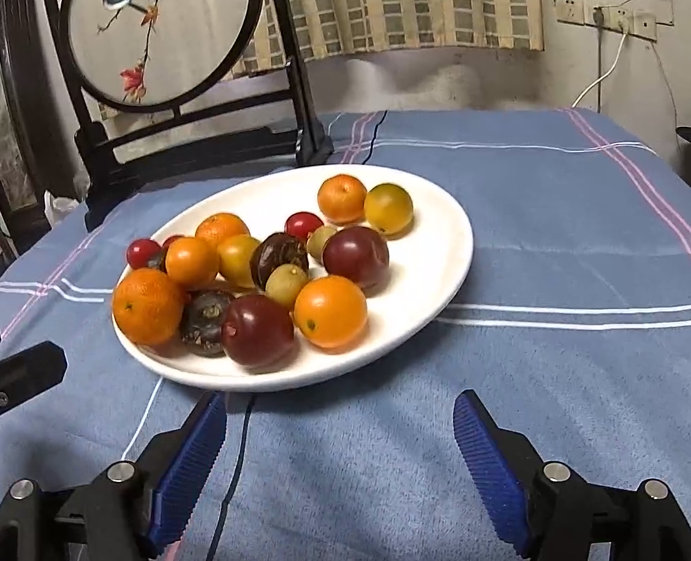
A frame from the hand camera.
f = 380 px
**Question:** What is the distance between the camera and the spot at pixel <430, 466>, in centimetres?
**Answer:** It's 14.7 centimetres away.

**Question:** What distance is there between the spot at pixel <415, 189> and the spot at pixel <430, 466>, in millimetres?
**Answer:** It comes to 219 millimetres.

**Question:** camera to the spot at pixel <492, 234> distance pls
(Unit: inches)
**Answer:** It's roughly 11.1 inches from the lens.

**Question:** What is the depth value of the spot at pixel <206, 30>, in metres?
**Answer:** It's about 0.359 metres away.

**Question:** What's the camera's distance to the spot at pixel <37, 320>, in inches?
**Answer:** The camera is 11.4 inches from the spot at pixel <37, 320>.

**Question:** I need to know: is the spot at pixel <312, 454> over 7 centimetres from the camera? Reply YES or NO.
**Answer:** YES

